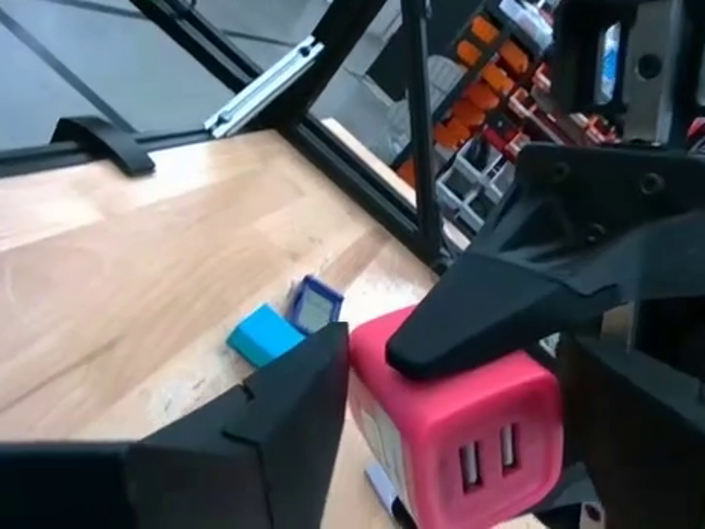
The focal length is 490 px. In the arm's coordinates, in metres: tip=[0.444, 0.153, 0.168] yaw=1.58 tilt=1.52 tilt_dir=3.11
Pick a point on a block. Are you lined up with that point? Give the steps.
Block: pixel (446, 407)
Where the gripper would land, going straight down: (449, 339)
Error right in the image ≈ -0.003 m
Error up in the image ≈ -0.024 m
Image right, in the arm's axes = (cos(yaw), sin(yaw)) = (cos(1.58), sin(1.58)) = (-0.009, 1.000)
Image up, in the arm's axes = (-sin(yaw), cos(yaw)) = (-1.000, -0.009)
Move = error right × image right + error up × image up = -0.003 × (-0.009, 1.000) + (-0.024) × (-1.000, -0.009) = (0.024, -0.003) m
Target = tip + move = (0.444, 0.153) + (0.024, -0.003) = (0.468, 0.150) m
Length of the move = √(0.024² + (-0.003)²) = 0.024 m
Lined up (within 0.02 m)? 0.024 ≥ 0.02, so no
